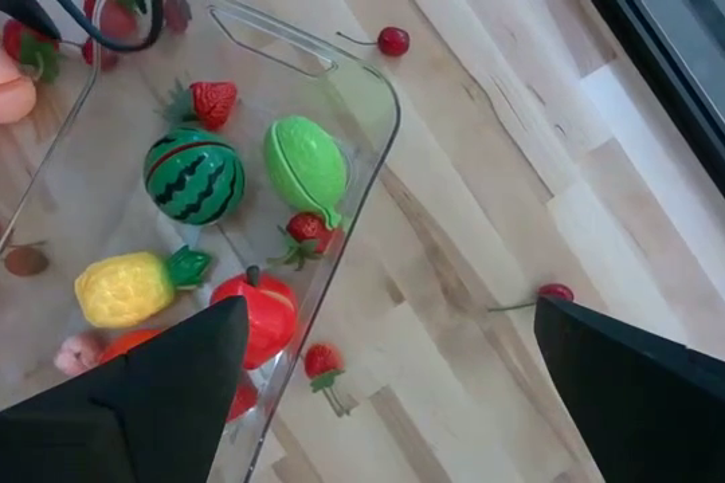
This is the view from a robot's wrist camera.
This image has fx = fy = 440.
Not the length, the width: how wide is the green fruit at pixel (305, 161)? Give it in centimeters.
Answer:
About 6.8 centimeters, judging by the image.
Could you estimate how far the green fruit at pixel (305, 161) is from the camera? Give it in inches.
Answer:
The camera is 11.3 inches from the green fruit at pixel (305, 161).
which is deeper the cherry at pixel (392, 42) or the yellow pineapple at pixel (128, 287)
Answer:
the cherry
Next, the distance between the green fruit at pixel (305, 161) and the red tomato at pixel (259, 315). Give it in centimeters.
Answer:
About 10.3 centimeters apart.
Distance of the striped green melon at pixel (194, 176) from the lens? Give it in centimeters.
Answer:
It's about 26.6 centimeters away.
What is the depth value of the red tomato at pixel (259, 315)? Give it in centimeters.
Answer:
Estimated at 26.2 centimeters.
